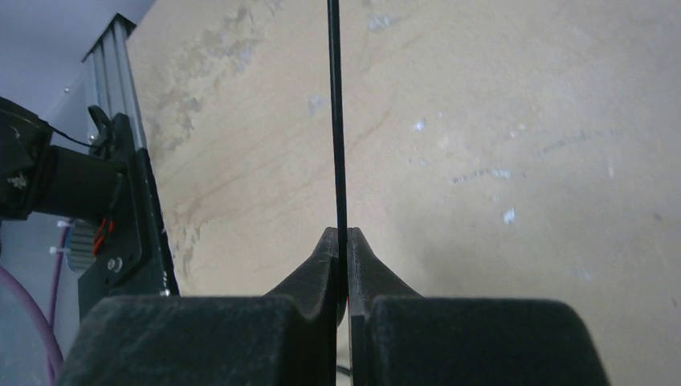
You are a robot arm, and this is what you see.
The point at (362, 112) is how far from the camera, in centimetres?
22.5
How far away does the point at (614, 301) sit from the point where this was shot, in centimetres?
13.6
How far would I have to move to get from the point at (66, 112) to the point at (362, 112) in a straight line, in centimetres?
51.4
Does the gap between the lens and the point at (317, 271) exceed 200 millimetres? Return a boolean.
false
